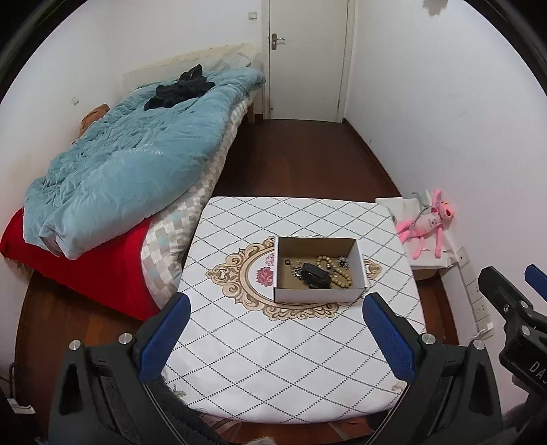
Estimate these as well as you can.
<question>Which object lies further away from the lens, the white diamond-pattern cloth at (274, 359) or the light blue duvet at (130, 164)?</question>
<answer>the light blue duvet</answer>
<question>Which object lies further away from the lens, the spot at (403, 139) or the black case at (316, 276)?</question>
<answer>the spot at (403, 139)</answer>
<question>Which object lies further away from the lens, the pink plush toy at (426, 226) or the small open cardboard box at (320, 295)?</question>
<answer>the pink plush toy</answer>
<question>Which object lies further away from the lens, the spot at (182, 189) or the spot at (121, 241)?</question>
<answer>the spot at (182, 189)</answer>
